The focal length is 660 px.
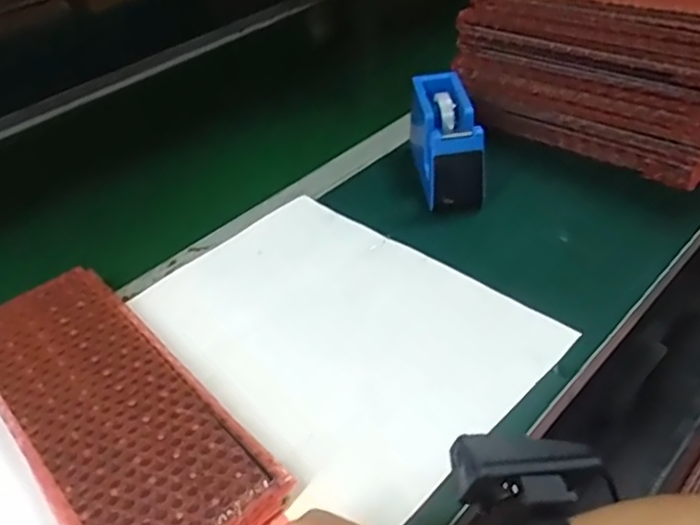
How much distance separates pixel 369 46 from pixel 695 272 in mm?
790

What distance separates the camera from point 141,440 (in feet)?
1.291

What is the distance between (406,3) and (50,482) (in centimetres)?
112.5

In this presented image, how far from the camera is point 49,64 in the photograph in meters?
1.434

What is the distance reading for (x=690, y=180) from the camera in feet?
1.885

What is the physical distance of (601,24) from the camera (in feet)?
1.861

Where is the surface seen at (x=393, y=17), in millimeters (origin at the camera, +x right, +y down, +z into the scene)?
(86, -479, 1299)

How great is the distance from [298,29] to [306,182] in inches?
27.35

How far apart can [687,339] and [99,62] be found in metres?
1.339

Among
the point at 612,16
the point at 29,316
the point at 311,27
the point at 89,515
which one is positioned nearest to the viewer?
the point at 89,515

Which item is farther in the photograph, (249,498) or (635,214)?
(635,214)

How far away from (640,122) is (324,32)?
32.94 inches

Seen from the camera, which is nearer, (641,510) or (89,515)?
(641,510)

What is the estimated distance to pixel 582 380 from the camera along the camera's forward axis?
17.24 inches

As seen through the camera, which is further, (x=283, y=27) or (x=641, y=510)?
(x=283, y=27)

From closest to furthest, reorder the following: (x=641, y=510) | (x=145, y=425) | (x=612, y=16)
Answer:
(x=641, y=510) → (x=145, y=425) → (x=612, y=16)

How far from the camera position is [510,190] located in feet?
1.934

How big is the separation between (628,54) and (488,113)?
0.164m

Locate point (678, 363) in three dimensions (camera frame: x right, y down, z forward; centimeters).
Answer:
(68.2, 21.0, 135.4)

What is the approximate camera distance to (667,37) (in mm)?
522

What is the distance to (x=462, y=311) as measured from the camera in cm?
51.2

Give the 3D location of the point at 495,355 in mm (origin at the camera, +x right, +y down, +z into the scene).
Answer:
(112, 72, 500)

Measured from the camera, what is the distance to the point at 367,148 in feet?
2.277
